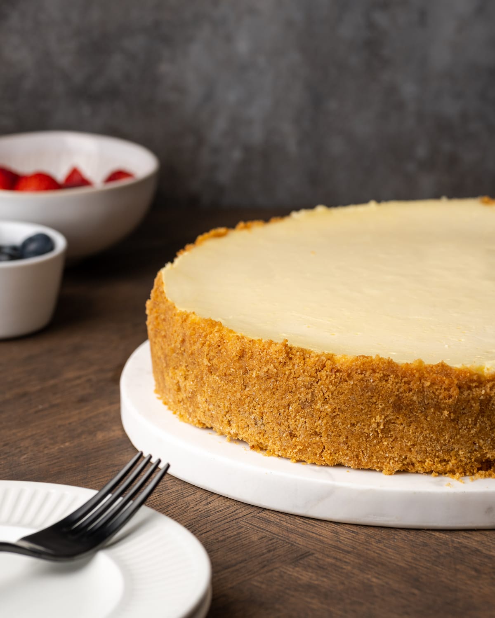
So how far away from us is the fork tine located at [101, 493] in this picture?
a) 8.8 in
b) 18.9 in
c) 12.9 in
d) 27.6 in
b)
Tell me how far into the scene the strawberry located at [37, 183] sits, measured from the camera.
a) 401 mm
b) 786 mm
b)
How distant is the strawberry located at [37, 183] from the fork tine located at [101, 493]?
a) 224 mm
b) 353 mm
b)
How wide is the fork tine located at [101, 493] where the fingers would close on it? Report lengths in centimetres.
0.3 cm
